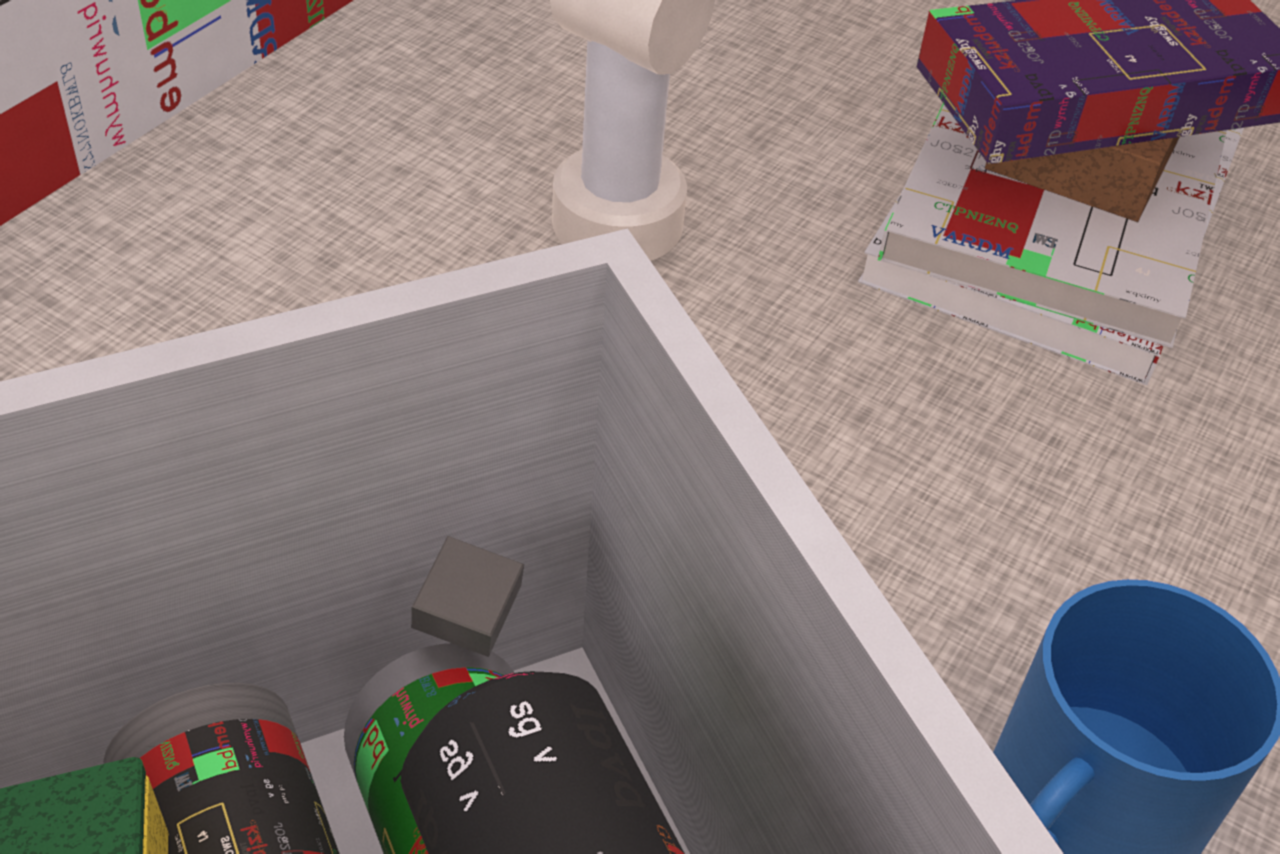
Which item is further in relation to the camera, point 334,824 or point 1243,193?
point 1243,193

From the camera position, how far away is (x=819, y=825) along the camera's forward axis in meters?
0.47

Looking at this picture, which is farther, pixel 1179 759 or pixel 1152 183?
pixel 1152 183

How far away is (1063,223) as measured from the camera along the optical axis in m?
0.82

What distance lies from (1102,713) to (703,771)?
0.659 ft

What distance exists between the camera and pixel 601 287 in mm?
513

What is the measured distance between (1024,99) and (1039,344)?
133 millimetres

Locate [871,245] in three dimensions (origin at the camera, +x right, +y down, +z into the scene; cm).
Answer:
(12.6, -9.9, 83.5)

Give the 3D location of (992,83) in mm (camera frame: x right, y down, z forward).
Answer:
(178, -173, 774)

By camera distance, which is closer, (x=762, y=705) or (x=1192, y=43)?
(x=762, y=705)

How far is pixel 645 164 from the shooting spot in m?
0.81

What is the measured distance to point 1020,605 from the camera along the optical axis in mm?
698

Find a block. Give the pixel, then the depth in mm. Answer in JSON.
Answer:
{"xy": [467, 596], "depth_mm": 531}

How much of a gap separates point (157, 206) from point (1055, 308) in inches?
19.39

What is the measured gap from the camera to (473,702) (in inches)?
16.06

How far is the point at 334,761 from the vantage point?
616 mm

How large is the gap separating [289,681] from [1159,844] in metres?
0.33

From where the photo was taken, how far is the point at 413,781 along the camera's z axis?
16.20 inches
